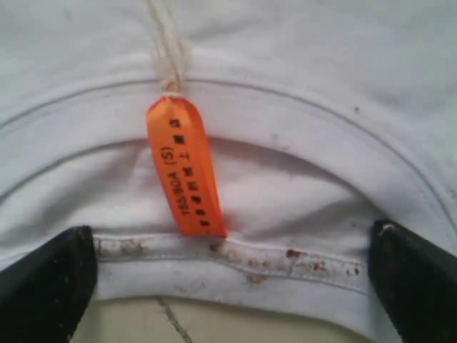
In the wrist camera image, pointing straight at the orange tag requires the gripper to move up.
The orange tag lies at roughly 10.0 cm from the camera.
Measured against the claw, the orange tag lies left.
